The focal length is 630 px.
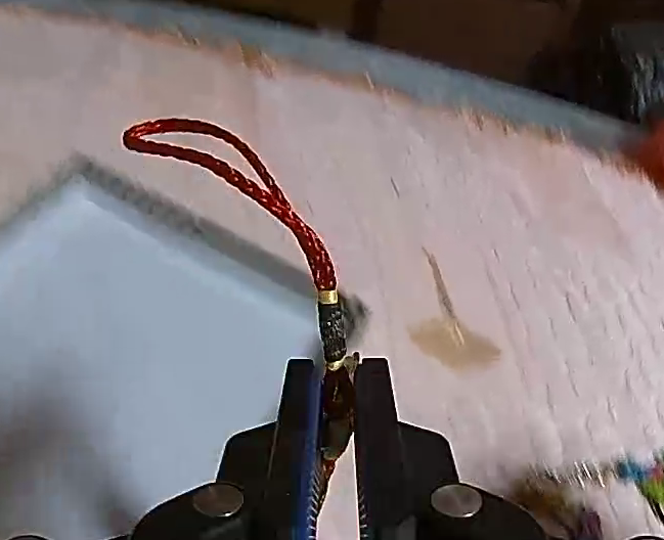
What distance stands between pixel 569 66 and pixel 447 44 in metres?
0.231

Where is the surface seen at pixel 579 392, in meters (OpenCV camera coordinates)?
(0.186, 0.095, 0.444)

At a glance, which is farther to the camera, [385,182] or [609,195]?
[609,195]

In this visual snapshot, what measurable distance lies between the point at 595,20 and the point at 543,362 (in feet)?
3.123

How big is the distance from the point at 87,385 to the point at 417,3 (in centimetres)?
86.1

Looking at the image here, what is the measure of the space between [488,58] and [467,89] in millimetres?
385

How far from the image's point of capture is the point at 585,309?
0.511 meters

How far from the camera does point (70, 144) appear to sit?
0.467m

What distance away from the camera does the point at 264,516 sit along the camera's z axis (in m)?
0.078

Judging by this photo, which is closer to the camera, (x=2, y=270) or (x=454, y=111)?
(x=2, y=270)

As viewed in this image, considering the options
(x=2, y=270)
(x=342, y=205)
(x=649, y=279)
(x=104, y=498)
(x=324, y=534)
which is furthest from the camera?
(x=649, y=279)

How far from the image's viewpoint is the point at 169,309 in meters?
0.390

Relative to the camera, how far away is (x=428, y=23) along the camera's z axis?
39.15 inches

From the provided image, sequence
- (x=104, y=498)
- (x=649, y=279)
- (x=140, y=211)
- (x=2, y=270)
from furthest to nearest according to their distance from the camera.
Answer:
(x=649, y=279), (x=140, y=211), (x=2, y=270), (x=104, y=498)

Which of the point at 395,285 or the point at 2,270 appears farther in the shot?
the point at 395,285

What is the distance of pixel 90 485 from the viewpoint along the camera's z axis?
0.299 meters

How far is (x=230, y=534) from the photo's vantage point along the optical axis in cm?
7.5

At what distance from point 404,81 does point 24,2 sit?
17.46 inches

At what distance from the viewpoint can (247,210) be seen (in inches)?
18.74

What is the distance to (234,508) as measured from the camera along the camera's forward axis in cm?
7.6

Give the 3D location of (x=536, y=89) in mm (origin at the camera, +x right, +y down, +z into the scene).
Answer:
(389, -338, 1115)

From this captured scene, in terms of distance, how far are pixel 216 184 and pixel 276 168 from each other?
5.9cm

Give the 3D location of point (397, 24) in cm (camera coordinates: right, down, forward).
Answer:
(10.9, -40.8, 98.8)
